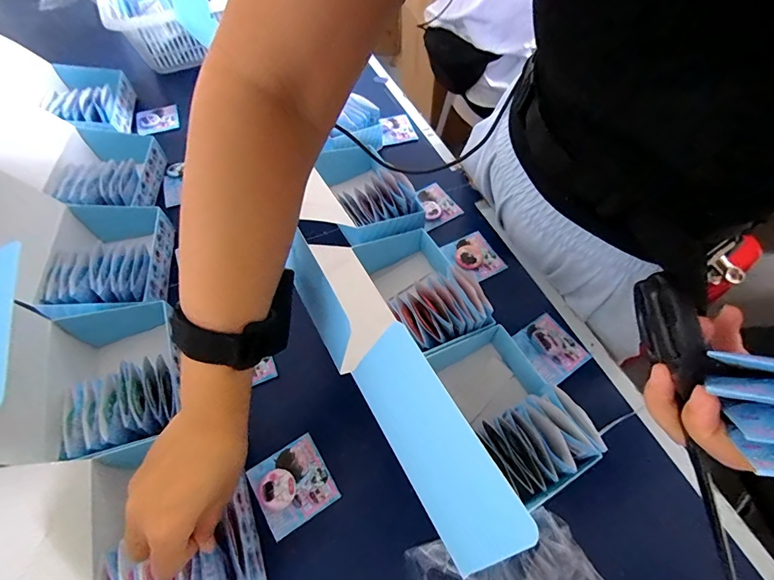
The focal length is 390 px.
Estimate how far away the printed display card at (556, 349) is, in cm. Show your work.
Edge pixels: (530, 323), (572, 374)
Physical size ≈ 7.4 cm
Size in pixels = √((572 − 530)² + (374 − 323)²) = 66 px
Depth = focal length × physical size ÷ size in pixels = 390 × 7.4 ÷ 66 = 43.7 cm
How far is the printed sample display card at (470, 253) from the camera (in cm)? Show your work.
Edge pixels: (440, 248), (507, 268)
Physical size ≈ 9.1 cm
Size in pixels = √((507 − 440)² + (268 − 248)²) = 70 px
Depth = focal length × physical size ÷ size in pixels = 390 × 9.1 ÷ 70 = 50.7 cm
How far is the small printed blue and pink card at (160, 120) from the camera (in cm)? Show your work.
Edge pixels: (135, 125), (179, 116)
Physical size ≈ 7.5 cm
Size in pixels = √((179 − 135)² + (125 − 116)²) = 45 px
Depth = focal length × physical size ÷ size in pixels = 390 × 7.5 ÷ 45 = 65.0 cm
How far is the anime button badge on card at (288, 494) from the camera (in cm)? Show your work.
Edge pixels: (259, 506), (325, 464)
Physical size ≈ 7.5 cm
Size in pixels = √((325 − 259)² + (506 − 464)²) = 78 px
Depth = focal length × physical size ÷ size in pixels = 390 × 7.5 ÷ 78 = 37.5 cm
